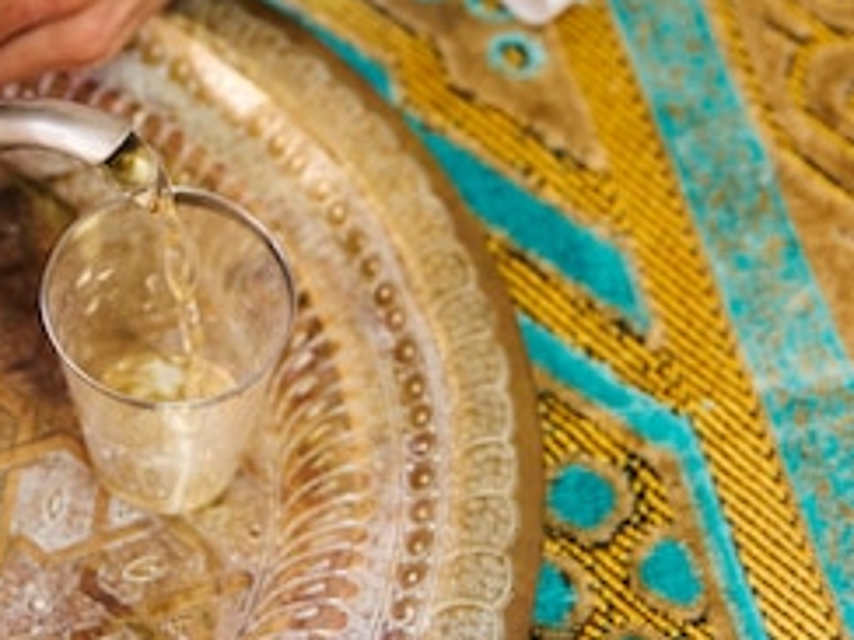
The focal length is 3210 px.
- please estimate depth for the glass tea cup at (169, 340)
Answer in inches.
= 32.4
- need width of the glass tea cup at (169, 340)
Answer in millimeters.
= 59
